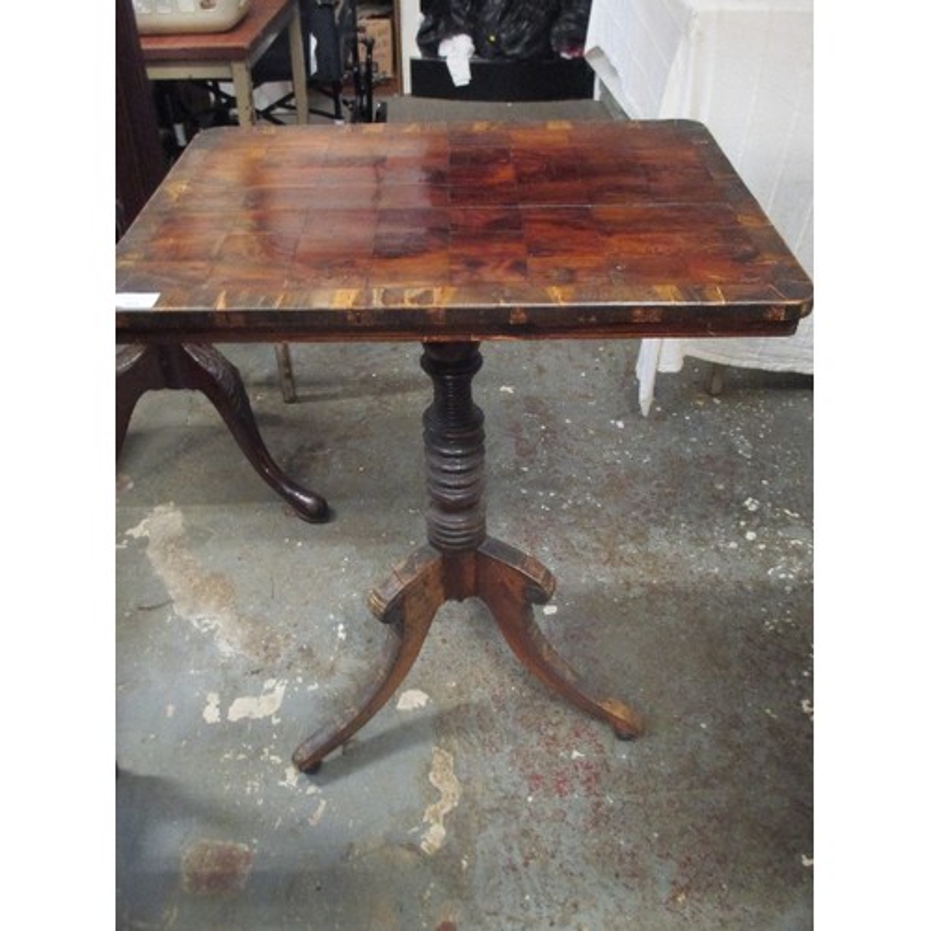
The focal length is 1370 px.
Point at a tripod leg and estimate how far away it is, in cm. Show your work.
Location: (399, 652)
Edge pixels: (311, 771), (438, 553)
Size in pixels = √((438 − 311)² + (771 − 553)²) = 252 px
Real size ≈ 30.9 cm
Depth = focal length × real size / size in pixels = 1370 × 30.9 / 252 = 168.0 cm
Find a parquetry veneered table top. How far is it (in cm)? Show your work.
Location: (457, 233)
Edge pixels: (127, 233), (781, 239)
Size in pixels = √((781 − 127)² + (239 − 233)²) = 654 px
Real size ≈ 66.2 cm
Depth = focal length × real size / size in pixels = 1370 × 66.2 / 654 = 138.7 cm
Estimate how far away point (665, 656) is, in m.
1.879
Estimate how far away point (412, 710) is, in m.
1.811
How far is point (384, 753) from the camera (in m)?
1.759
